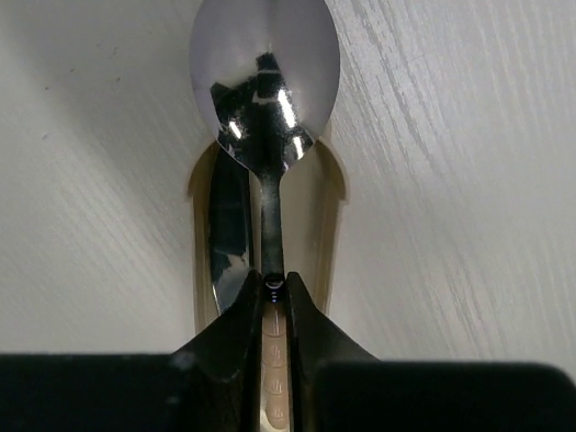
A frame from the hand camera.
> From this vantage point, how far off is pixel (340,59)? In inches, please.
Roughly 5.2 inches.
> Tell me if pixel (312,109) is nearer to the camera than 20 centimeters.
yep
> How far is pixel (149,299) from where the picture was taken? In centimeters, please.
16.6 centimeters or so.
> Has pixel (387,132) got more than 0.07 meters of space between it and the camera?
yep
